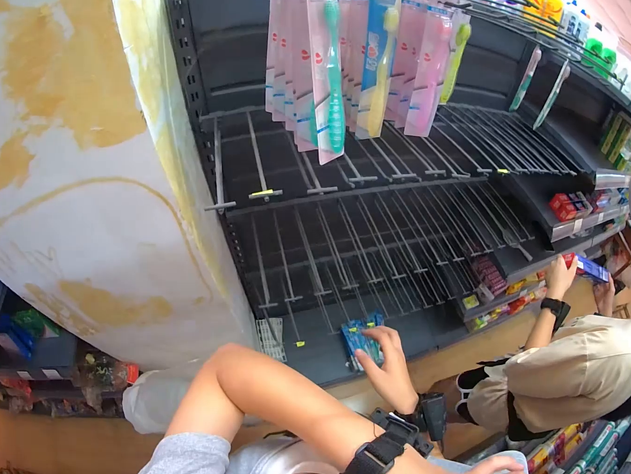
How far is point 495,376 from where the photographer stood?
0.619 metres

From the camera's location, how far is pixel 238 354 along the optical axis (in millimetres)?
269

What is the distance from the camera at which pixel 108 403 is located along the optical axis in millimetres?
938

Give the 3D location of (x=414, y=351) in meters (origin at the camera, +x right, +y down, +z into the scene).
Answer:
(0.591, 0.660, 1.520)

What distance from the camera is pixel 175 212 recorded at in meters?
0.378

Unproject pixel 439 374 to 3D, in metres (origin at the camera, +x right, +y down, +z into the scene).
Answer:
(0.702, 0.748, 1.357)

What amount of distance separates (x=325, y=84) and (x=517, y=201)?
0.846 meters

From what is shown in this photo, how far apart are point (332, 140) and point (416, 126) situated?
5.99 inches

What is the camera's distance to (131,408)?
0.666 meters

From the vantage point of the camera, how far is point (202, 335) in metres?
0.729

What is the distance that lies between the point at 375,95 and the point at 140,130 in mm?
275

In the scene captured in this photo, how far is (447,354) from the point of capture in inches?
54.56

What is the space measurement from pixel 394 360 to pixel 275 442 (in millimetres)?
214

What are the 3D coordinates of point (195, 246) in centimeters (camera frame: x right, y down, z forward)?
(-20.3, 1.4, 45.6)

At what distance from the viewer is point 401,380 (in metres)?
0.363

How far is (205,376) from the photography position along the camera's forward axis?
0.247 m
